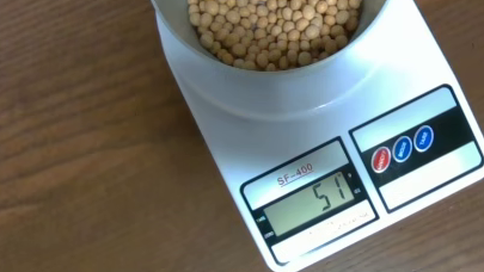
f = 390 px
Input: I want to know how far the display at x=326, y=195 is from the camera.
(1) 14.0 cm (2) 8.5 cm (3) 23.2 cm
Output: (3) 23.2 cm
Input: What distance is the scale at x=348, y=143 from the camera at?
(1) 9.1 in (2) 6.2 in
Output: (1) 9.1 in
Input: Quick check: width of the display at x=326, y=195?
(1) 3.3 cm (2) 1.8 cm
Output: (2) 1.8 cm
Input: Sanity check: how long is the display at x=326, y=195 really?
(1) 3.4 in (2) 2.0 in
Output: (2) 2.0 in
